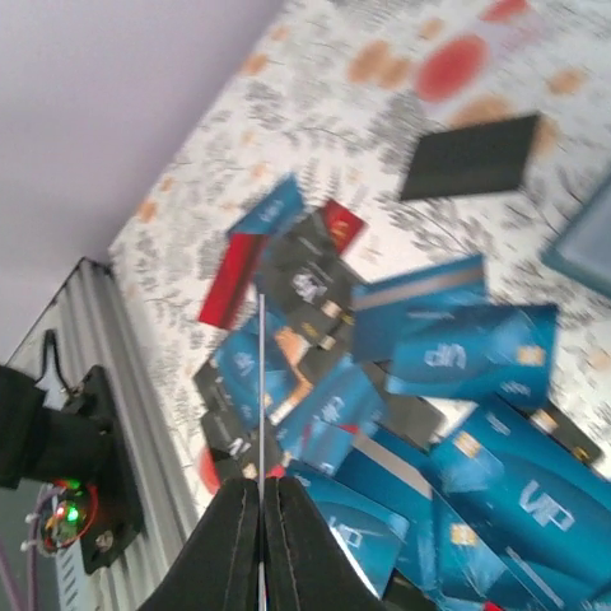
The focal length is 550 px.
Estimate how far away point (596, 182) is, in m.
0.274
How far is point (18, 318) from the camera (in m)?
0.739
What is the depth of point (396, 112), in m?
0.401
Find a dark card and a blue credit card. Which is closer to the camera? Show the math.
Dark card: at (467, 162), depth: about 33.8 cm
Blue credit card: at (471, 355), depth: about 28.3 cm
Comparison: 28.3 < 33.8
Closer: blue credit card
